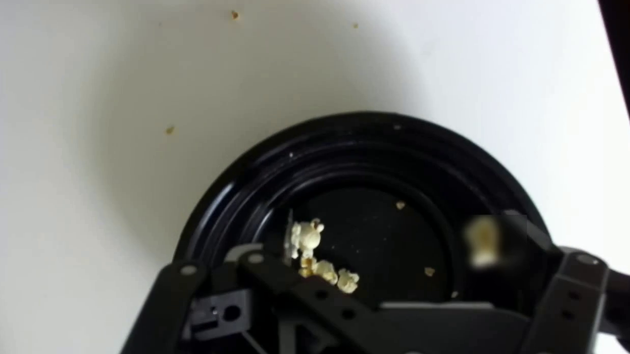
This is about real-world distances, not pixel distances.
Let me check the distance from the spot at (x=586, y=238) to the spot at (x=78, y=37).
31.9 centimetres.
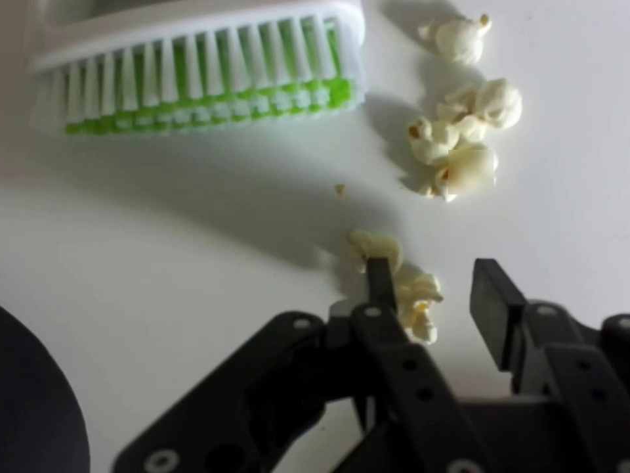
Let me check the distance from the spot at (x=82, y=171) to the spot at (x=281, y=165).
7.2 centimetres.
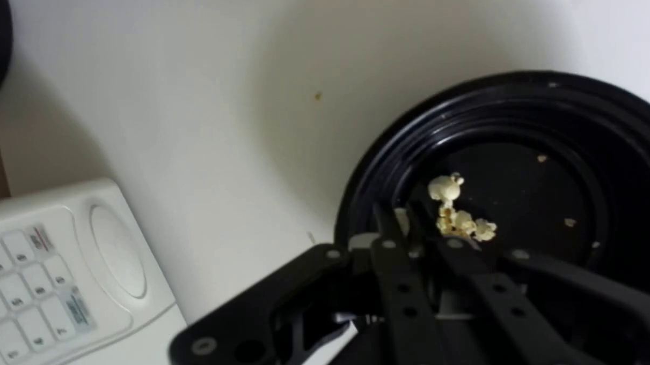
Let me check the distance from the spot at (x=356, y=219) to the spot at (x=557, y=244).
13.0 centimetres.
